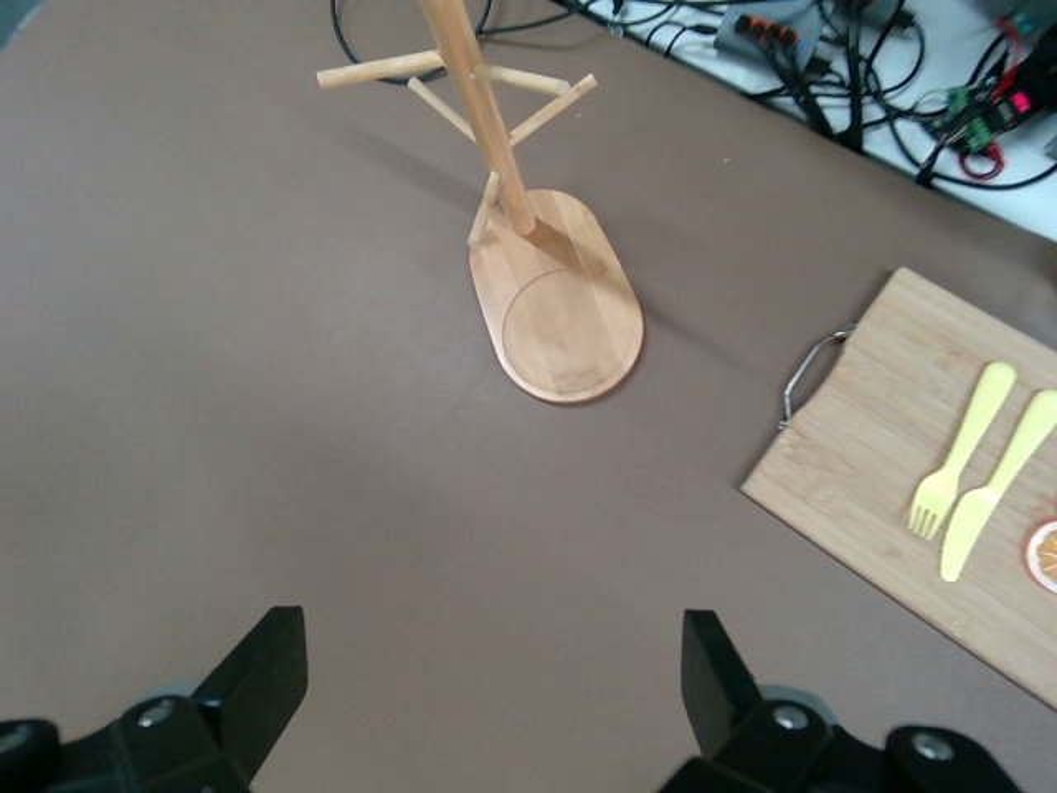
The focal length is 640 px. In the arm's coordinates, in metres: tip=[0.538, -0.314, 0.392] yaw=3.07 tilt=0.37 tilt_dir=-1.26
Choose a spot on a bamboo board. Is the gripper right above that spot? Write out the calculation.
Bamboo board: pixel (838, 474)
Going straight down, the gripper lands at: (591, 592)
Offset right in the image ≈ 0.205 m
Offset up in the image ≈ 0.090 m
Image right, in the arm's axes = (cos(yaw), sin(yaw)) = (cos(3.07), sin(3.07)) = (-0.997, 0.072)
Image up, in the arm's axes = (-sin(yaw), cos(yaw)) = (-0.072, -0.997)
Move = offset right × image right + offset up × image up = 0.205 × (-0.997, 0.072) + 0.090 × (-0.072, -0.997) = (-0.211, -0.075) m
Target = tip + move = (0.538, -0.314) + (-0.211, -0.075) = (0.327, -0.389) m
Distance to move = √((-0.211)² + (-0.075)²) = 0.224 m
Lined up (within 0.02 m)? 0.224 ≥ 0.02, so no
